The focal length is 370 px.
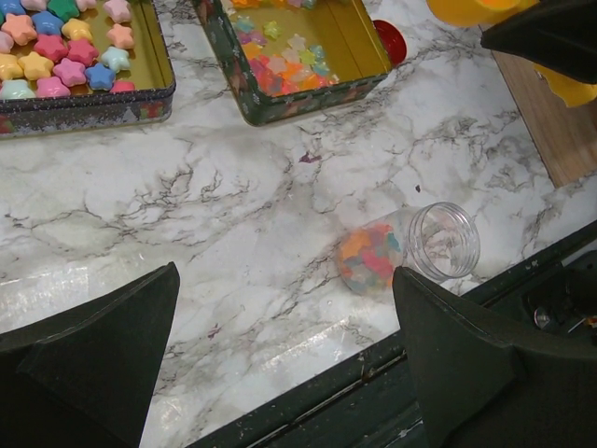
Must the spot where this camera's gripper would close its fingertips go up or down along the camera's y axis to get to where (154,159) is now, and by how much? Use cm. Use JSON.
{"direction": "up", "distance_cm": 8.2}

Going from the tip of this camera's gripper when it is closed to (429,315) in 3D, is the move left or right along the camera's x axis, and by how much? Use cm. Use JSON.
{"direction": "right", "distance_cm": 4.5}

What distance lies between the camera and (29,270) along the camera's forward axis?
278 millimetres

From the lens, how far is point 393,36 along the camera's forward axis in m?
0.477

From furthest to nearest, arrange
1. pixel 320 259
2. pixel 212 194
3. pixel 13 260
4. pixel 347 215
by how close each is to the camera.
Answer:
1. pixel 347 215
2. pixel 320 259
3. pixel 212 194
4. pixel 13 260

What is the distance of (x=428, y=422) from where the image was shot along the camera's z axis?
0.110 meters

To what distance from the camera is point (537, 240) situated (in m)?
0.520

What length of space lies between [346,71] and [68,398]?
0.432m

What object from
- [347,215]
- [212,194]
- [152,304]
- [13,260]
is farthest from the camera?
[347,215]

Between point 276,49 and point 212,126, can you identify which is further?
point 276,49

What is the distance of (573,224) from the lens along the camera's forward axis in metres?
0.562

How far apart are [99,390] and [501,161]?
1.869ft

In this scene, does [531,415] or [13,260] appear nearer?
[531,415]

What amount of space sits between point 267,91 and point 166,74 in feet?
0.319

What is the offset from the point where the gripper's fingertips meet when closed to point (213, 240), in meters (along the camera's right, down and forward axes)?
(-0.075, -0.008, 0.189)

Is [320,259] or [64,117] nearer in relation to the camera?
[64,117]

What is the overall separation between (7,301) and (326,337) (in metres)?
0.266

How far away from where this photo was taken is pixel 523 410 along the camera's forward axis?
0.064m

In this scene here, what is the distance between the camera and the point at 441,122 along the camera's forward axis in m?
0.495

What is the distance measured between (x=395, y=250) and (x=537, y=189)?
382 mm

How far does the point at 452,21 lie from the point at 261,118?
0.617 feet

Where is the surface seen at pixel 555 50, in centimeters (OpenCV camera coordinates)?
(17.1, -12.0, 24.4)

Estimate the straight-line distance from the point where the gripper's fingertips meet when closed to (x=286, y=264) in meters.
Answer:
0.213

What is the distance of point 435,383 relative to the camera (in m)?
0.104

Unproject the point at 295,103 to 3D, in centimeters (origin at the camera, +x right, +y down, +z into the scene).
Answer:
(-0.6, -12.4, 36.3)

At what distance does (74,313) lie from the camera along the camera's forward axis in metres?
0.094

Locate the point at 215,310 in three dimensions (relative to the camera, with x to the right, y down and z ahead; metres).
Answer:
(-0.076, 0.073, 0.326)
